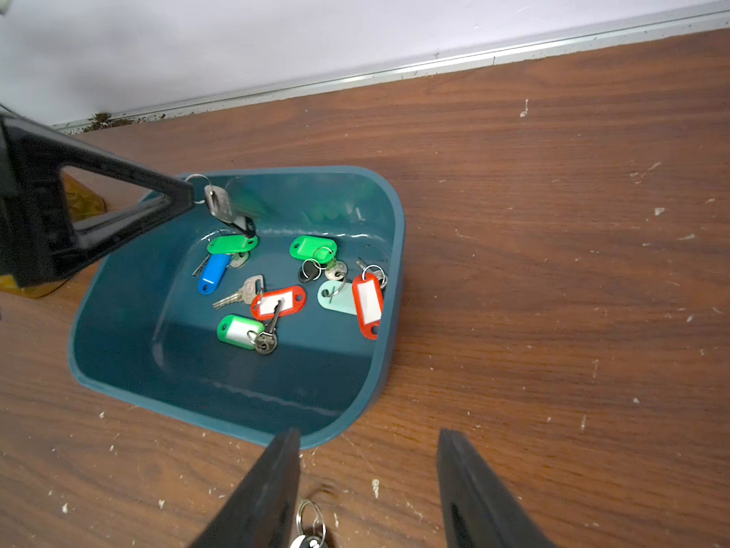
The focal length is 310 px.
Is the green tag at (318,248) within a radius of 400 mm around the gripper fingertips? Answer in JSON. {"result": true}
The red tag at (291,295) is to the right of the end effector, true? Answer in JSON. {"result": false}
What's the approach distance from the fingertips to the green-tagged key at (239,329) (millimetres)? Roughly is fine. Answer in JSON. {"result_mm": 151}
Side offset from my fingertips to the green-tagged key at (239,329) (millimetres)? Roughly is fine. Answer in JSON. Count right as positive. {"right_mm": -98}
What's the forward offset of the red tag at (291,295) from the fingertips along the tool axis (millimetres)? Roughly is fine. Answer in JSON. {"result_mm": 165}
